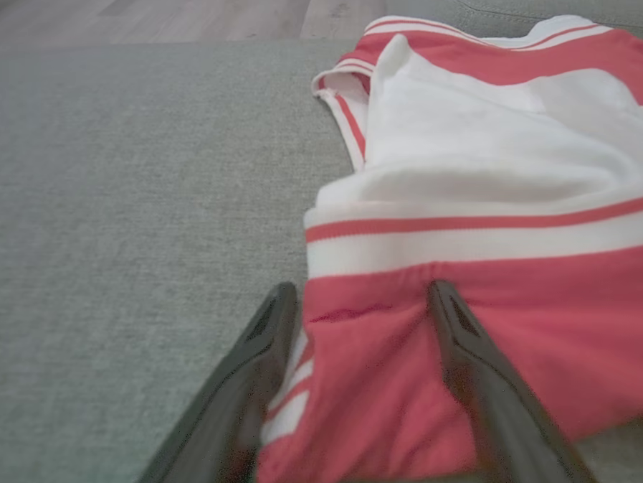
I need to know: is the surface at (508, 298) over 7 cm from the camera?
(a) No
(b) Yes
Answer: (b)
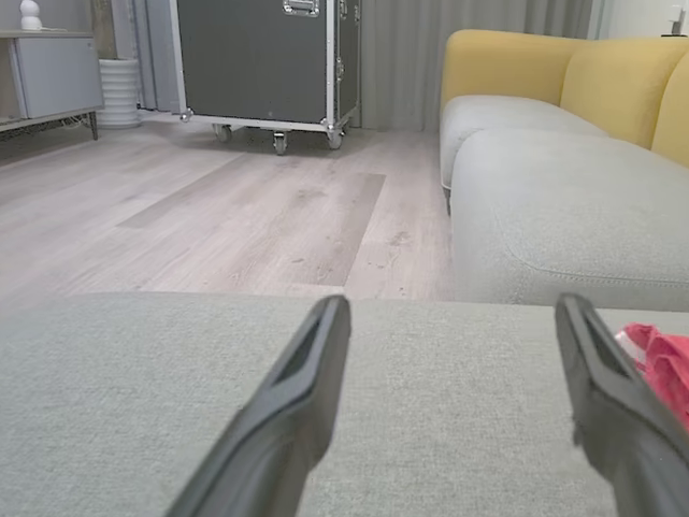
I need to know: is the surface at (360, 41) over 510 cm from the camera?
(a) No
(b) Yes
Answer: (a)
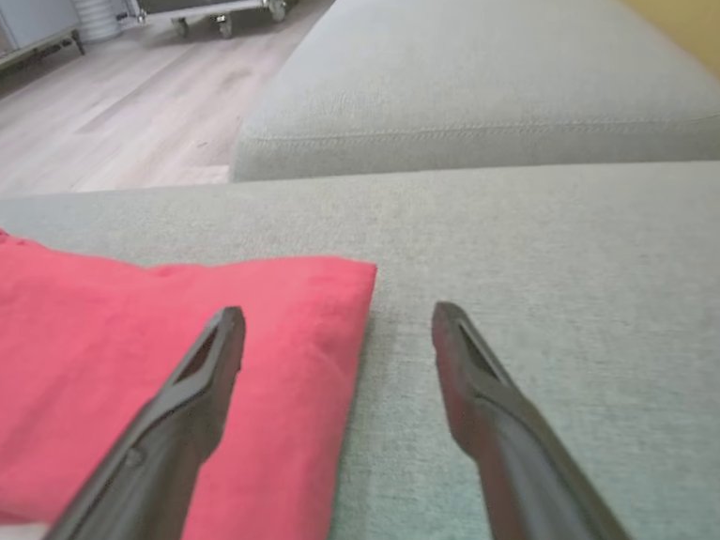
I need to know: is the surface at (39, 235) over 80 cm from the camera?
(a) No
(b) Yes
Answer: (a)
